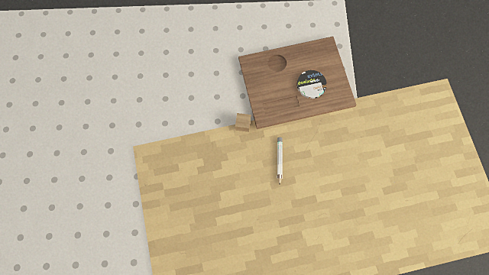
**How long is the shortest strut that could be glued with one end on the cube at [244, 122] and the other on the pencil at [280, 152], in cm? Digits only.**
5.3

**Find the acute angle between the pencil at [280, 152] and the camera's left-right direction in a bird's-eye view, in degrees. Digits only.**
88

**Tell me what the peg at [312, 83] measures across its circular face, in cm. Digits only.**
5.5

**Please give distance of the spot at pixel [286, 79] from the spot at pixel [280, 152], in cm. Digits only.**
14.2

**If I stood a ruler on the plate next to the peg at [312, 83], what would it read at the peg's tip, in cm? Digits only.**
0.7

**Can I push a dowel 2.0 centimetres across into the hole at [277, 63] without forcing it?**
yes

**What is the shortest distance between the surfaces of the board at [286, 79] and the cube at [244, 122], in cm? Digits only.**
0.6

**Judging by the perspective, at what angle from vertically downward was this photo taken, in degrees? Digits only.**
16

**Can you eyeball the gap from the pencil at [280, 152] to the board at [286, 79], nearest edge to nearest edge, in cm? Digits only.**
2.5

